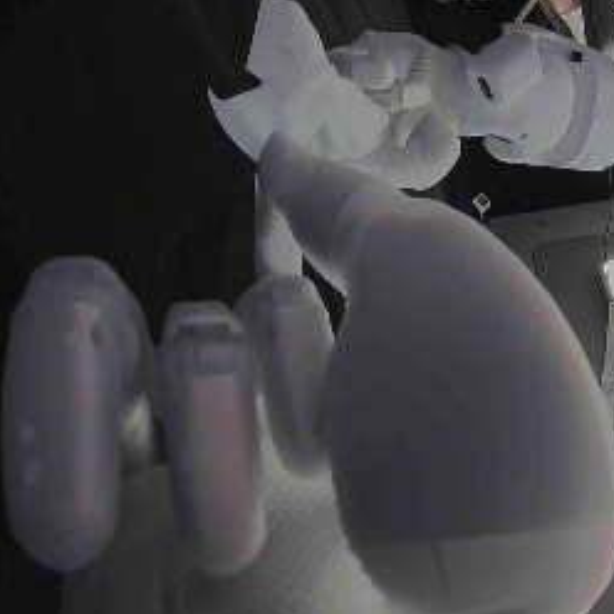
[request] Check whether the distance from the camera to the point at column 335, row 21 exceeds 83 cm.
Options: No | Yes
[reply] Yes
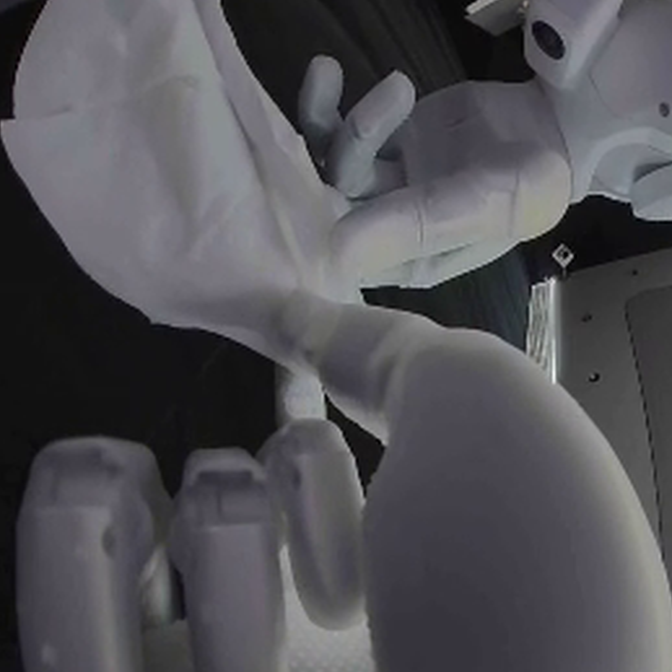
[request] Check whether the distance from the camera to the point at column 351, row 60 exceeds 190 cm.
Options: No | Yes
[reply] No
